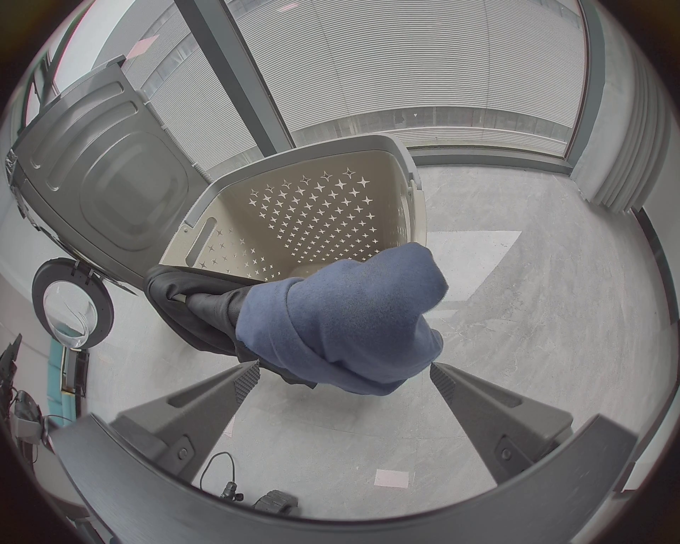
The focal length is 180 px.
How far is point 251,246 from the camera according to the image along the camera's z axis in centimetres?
42.2

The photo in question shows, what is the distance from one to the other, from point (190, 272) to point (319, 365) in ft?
0.834

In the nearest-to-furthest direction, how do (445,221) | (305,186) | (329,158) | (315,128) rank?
(329,158), (305,186), (445,221), (315,128)

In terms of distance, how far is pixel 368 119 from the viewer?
0.620 m

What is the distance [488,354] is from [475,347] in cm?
3.8

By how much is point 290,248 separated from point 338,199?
219mm

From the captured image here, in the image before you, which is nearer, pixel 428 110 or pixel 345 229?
pixel 345 229

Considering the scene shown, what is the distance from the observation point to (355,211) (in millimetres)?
359

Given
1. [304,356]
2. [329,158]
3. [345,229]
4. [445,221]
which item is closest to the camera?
[304,356]

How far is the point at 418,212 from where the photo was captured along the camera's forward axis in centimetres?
13.0

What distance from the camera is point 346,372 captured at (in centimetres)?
12.4

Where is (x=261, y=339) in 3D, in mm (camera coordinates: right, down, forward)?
(-57, 49, 121)

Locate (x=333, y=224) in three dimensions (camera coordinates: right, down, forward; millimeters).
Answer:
(-18, -103, 400)

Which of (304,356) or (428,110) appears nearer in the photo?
(304,356)

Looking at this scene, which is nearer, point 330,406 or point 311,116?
point 330,406

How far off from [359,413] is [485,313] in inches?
15.00

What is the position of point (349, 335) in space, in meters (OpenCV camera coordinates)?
(0.004, 0.035, 0.098)

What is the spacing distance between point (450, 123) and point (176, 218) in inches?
41.16

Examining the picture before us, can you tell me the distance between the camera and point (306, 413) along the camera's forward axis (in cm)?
37.2

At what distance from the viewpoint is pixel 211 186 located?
0.301 meters

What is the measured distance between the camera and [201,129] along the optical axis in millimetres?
637

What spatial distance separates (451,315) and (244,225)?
1.754 feet

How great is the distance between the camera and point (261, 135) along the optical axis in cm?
56.9
